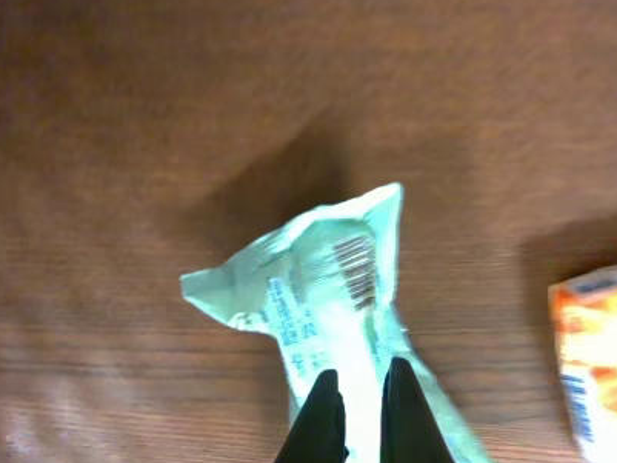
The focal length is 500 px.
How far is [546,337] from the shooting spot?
186 mm

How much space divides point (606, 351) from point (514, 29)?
0.393ft

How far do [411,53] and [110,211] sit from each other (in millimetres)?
141

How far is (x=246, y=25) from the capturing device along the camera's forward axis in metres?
0.200

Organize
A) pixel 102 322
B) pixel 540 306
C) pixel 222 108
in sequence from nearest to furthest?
pixel 540 306, pixel 222 108, pixel 102 322

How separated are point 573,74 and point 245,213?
0.137m

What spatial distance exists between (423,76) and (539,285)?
92 millimetres

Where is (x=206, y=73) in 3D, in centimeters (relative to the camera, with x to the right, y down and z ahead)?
(-4.1, -6.4, 20.5)

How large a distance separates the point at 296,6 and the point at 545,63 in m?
0.098

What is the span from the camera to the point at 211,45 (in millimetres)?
204

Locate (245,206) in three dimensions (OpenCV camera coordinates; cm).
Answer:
(-2.5, -1.0, 20.7)

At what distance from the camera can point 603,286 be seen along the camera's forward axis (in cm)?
16.4

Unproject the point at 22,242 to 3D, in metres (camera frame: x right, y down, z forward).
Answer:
(-0.125, 0.005, 0.230)

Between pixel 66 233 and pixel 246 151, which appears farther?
pixel 66 233

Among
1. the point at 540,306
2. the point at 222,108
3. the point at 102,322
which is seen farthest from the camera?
the point at 102,322

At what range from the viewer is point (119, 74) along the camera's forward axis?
0.214m

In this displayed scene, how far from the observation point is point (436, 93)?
0.613 ft

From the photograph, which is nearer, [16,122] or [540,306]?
[540,306]

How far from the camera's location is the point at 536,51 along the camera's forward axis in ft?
0.583

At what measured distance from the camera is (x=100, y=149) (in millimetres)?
218

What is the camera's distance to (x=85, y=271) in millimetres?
225

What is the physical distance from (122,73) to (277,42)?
0.221 feet

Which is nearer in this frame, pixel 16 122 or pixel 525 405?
pixel 525 405
